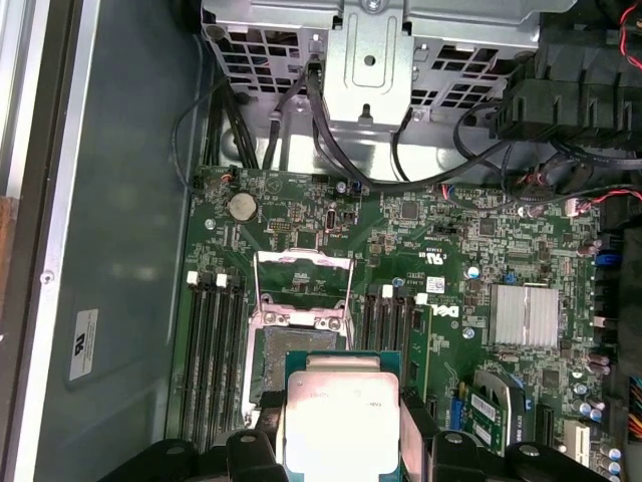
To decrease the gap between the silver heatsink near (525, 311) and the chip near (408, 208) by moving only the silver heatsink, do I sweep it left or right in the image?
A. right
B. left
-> B
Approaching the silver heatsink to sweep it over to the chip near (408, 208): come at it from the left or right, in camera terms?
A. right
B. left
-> A
